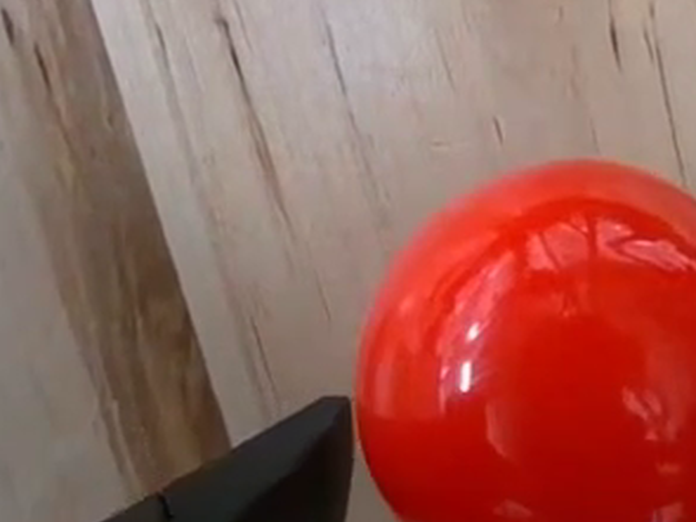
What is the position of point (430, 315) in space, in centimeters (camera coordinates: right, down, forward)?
(0.9, 0.6, 8.2)

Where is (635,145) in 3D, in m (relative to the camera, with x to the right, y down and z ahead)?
(0.044, -0.018, 0.113)

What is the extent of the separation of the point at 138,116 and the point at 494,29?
2.11 inches

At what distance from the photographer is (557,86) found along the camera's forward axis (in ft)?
0.375

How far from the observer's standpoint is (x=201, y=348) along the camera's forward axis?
0.388 feet

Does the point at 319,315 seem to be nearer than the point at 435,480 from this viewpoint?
No

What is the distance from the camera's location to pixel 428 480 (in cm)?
8.2

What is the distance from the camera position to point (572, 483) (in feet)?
0.246

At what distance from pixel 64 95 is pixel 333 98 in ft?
0.124

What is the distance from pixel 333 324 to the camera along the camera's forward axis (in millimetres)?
117

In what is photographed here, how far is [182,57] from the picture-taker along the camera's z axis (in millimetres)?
119

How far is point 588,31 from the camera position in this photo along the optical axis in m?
0.114

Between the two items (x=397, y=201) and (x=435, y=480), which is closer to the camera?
(x=435, y=480)

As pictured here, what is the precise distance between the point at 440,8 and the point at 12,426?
87 millimetres

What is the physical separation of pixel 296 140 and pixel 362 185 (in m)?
0.012

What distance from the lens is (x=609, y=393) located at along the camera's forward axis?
74 mm

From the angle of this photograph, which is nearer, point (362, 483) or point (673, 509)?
point (673, 509)

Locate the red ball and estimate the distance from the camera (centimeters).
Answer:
(579,386), 7.5 centimeters
